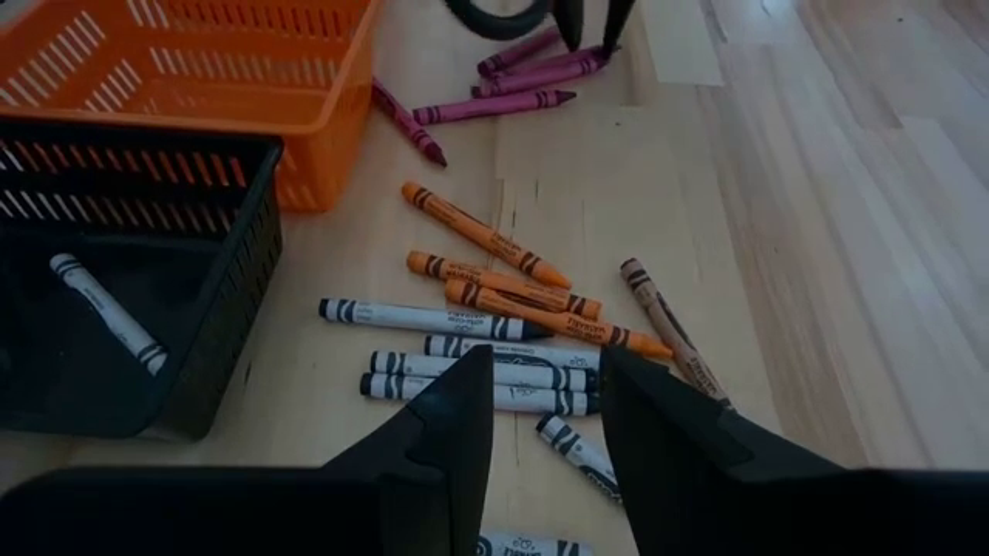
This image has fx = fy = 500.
The grey-white crayon at x=567, y=442 is at a depth of 17.0 cm.
From the wrist cam's viewpoint, getting the tool on the grey-white crayon at x=567, y=442 means going down.
For the fingers to line up with the grey-white crayon at x=567, y=442, the hand should shift 1.2 cm right.
Projected onto the approach axis, the distance from the fingertips to the white crayon at x=125, y=326 comes to 7.2 cm.
The side-to-side move that centers the gripper on the orange tray at x=241, y=67 is 15.4 cm left.
In the photo, the white crayon at x=125, y=326 is found to the left of the gripper.
The remaining forward travel before the fingers are even with the orange tray at x=241, y=67 is 20.4 cm.
